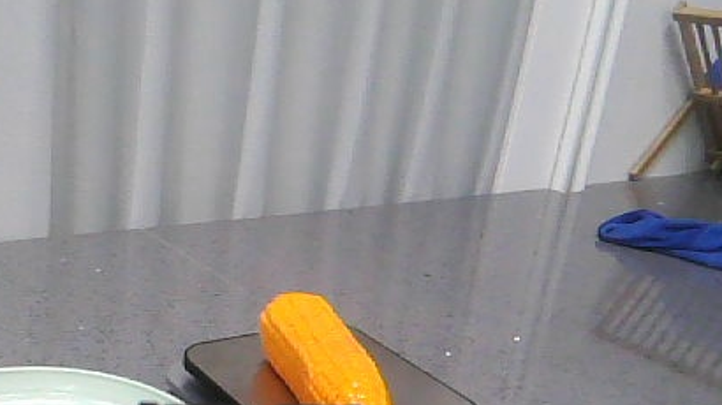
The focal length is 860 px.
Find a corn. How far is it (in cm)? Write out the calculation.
Pixel: (314, 351)
Edge pixels: (292, 393), (358, 342)
Size in pixels = sqrt((358 - 292)**2 + (393 - 342)**2) = 83 px
Physical size ~ 4.5 cm
Distance from the camera = focal length * physical size / size in pixels = 860 * 4.5 / 83 = 46.6 cm
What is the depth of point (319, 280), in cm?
78.0
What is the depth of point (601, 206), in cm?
117.8
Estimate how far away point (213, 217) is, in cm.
89.7
